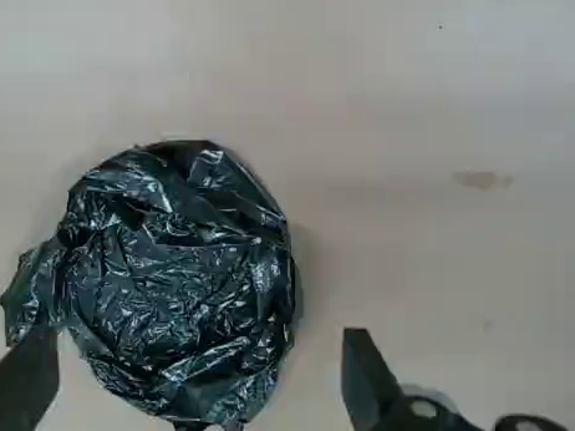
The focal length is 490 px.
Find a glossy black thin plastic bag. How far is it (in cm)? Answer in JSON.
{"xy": [167, 268], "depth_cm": 62.3}
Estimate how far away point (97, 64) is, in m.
0.59
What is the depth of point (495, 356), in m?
0.66
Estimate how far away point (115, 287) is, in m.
0.65
